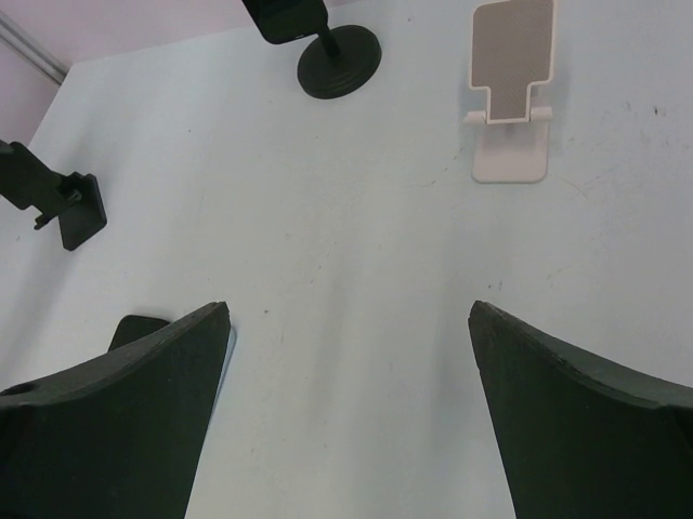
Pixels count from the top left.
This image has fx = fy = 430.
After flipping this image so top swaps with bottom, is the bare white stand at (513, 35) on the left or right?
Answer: Right
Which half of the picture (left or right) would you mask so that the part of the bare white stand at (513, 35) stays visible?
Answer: Left
